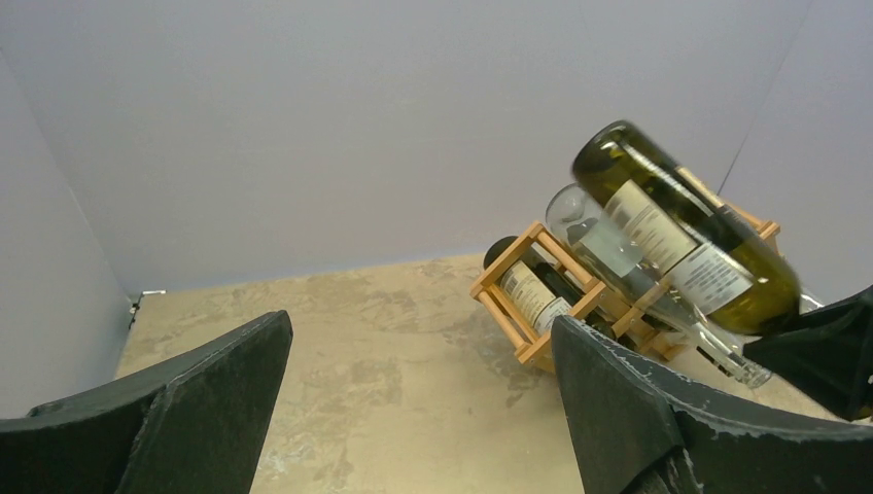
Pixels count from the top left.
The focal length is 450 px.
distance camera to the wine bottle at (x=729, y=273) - 34 cm
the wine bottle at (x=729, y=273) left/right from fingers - right: 23 cm
